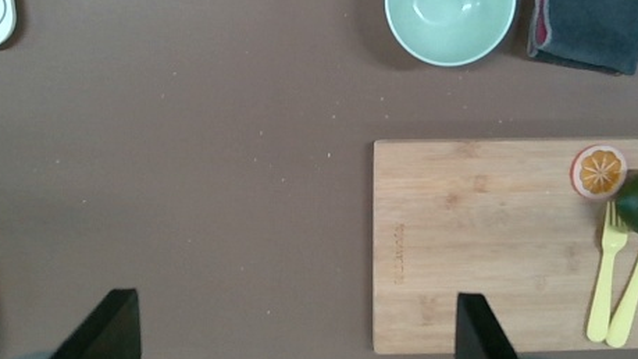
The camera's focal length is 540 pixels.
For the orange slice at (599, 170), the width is 5.7 centimeters.
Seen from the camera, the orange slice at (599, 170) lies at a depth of 55.4 centimeters.
